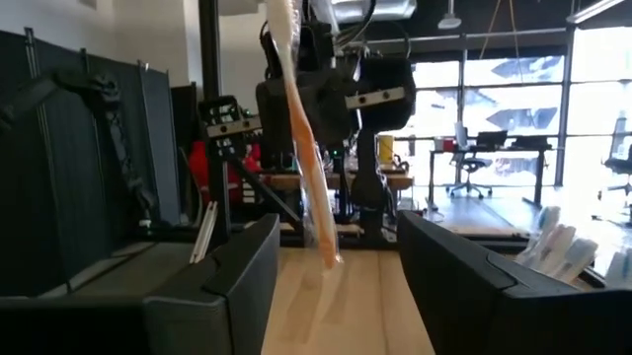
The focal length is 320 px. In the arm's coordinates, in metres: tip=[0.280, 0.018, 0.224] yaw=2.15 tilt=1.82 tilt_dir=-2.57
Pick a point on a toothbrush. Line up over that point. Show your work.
Toothbrush: at (283, 15)
Going straight down, the gripper lands: below the picture
Offset right in the picture ≈ -0.023 m
Offset up in the picture ≈ 0.078 m
Picture right, in the arm's axes = (cos(yaw), sin(yaw)) = (cos(2.15), sin(2.15)) = (-0.547, 0.837)
Picture up, in the arm's axes = (-sin(yaw), cos(yaw)) = (-0.837, -0.547)
Move = offset right × picture right + offset up × picture up = -0.023 × (-0.547, 0.837) + 0.078 × (-0.837, -0.547) = (-0.053, -0.062) m
Target = tip + move = (0.280, 0.018) + (-0.053, -0.062) = (0.227, -0.044) m
Distance to move = √((-0.053)² + (-0.062)²) = 0.082 m
Lined up before moving (within 0.02 m)? 0.082 ≥ 0.02, so no
